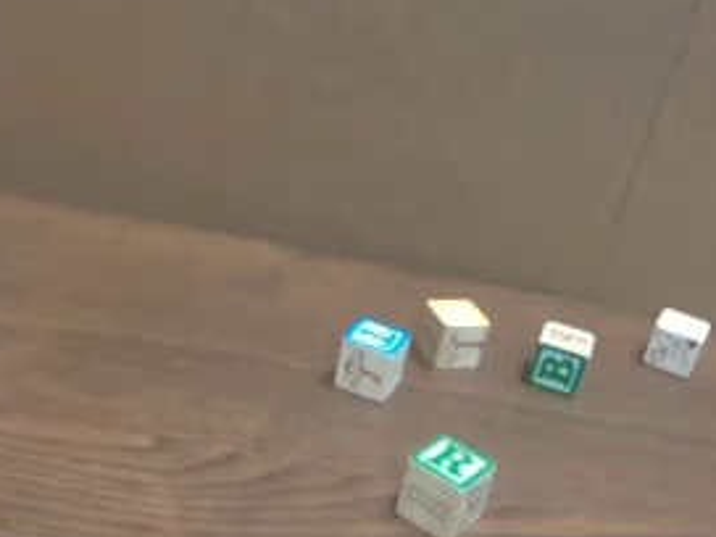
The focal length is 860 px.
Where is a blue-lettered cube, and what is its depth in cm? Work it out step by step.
Location: (372, 343)
Edge pixels: (360, 392), (383, 322)
Size in the image = √((383 − 360)² + (392 − 322)²) = 74 px
Physical size ≈ 3.9 cm
Depth = focal length × physical size / size in the image = 860 × 3.9 / 74 = 45.3 cm
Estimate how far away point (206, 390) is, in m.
0.441
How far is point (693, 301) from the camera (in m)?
0.622
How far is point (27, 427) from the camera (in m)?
0.390
